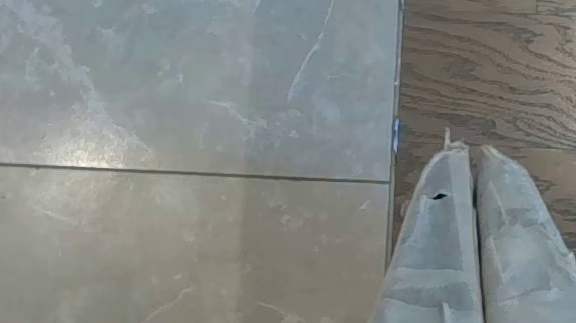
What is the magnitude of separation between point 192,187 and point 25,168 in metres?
0.157

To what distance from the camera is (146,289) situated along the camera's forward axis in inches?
23.27

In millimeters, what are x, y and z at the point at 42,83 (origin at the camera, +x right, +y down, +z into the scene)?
(-217, -71, 633)

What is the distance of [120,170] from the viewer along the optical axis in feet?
1.996

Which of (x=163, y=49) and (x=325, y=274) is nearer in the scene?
(x=325, y=274)

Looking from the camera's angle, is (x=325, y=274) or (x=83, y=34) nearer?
(x=325, y=274)

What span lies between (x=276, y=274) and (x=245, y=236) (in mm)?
44

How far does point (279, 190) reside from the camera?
576 mm

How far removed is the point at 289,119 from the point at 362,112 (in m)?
0.067

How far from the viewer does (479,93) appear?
0.552 m

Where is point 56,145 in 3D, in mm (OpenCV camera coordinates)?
(-203, -14, 624)

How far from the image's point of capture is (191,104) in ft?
1.974

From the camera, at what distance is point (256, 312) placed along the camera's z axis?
0.567 metres

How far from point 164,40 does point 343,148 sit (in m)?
0.194

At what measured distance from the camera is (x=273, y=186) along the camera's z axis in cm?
57.8

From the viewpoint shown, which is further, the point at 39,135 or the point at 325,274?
the point at 39,135

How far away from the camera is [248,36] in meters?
0.598

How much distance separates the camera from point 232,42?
0.601 metres

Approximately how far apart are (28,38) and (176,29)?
0.457 ft

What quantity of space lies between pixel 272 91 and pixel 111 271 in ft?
0.720

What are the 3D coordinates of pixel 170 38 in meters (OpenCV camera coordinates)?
(-0.100, -0.113, 0.613)
